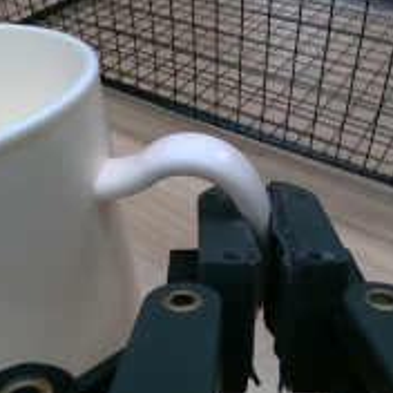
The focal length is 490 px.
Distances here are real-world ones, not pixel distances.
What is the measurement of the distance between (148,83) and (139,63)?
0.026 meters

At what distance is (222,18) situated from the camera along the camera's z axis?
1.186 ft

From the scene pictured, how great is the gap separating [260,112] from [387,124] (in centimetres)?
6.8

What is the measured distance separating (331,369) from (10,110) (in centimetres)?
10.2

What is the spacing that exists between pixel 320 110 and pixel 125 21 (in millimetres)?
178

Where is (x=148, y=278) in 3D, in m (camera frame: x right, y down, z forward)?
(-0.019, 0.032, 0.193)

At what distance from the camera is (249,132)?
0.245m

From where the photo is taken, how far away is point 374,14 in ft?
1.154

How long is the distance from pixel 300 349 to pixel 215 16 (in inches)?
12.66

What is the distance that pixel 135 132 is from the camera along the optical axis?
0.263 metres

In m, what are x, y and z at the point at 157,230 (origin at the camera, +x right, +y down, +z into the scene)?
(-0.017, 0.015, 0.211)

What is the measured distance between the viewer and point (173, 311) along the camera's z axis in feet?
0.220

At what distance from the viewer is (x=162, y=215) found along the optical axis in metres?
0.217

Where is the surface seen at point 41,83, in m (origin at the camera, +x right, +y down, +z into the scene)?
(-0.040, -0.029, 0.126)

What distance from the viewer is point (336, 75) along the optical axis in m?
0.293

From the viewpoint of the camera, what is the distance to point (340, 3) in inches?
14.61

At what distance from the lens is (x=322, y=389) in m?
0.079
